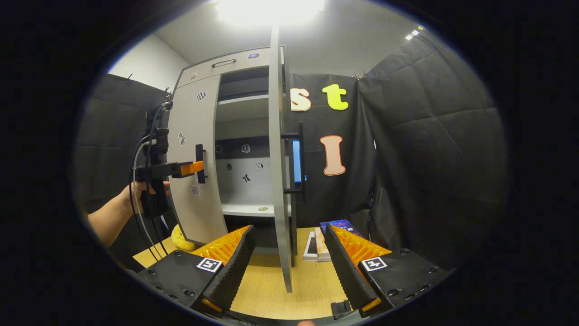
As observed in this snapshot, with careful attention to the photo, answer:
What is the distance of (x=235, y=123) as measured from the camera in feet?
2.488

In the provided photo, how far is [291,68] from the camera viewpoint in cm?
102.3

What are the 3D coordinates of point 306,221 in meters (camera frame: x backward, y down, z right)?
(-1.052, 0.480, 0.120)

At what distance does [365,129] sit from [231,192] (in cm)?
105.2

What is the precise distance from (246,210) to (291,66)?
1.330 m

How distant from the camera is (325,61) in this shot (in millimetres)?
995

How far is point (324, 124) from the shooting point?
1014 millimetres

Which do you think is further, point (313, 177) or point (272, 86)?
point (313, 177)

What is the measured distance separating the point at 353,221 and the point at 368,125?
86.9cm

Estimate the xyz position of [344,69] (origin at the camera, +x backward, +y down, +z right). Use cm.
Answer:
(-99.7, -101.2, 50.0)

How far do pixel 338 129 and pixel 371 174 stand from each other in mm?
452

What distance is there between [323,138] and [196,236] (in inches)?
41.08

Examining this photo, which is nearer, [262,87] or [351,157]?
[262,87]

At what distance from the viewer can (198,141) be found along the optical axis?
44.8cm

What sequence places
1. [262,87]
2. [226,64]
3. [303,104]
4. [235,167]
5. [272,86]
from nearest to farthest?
1. [272,86]
2. [226,64]
3. [262,87]
4. [235,167]
5. [303,104]

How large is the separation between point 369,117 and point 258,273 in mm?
1302

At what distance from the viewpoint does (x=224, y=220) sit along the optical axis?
49.4 cm

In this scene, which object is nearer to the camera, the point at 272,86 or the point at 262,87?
the point at 272,86

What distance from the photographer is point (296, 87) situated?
1.006 m

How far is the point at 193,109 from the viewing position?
1.440 feet

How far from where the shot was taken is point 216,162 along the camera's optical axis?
2.542ft

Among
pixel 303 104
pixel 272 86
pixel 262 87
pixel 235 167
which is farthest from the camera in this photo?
pixel 303 104

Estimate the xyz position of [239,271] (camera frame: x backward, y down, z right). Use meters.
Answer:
(-0.077, 0.090, -0.039)
